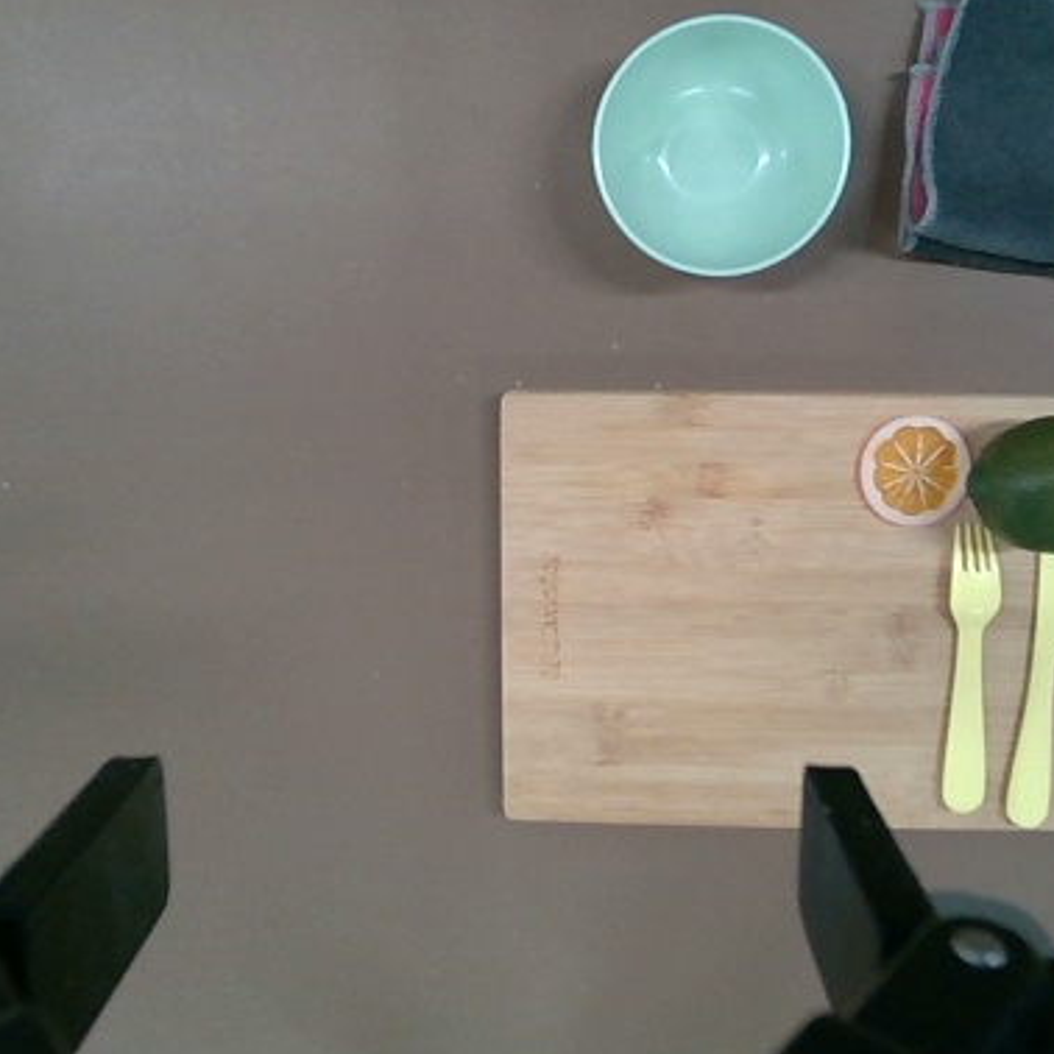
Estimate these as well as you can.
[request] What does the green bowl measure across? (in inches) Round it.
[reply] The green bowl: about 5 inches.
